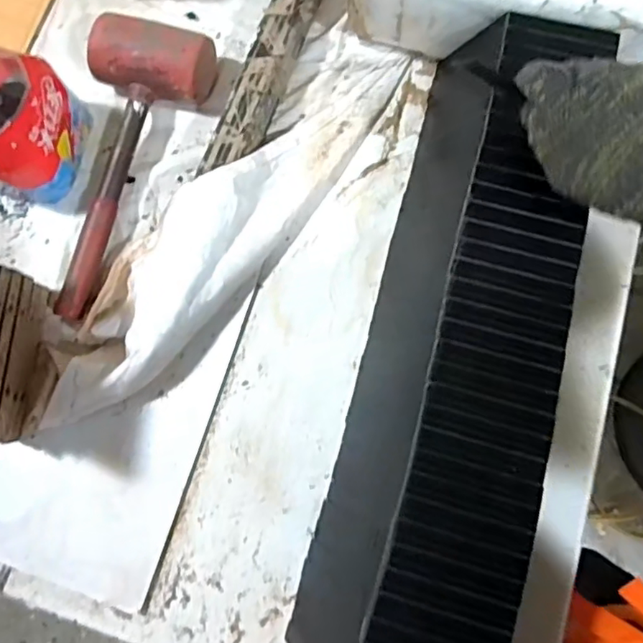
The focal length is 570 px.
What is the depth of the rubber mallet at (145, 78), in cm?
50.2
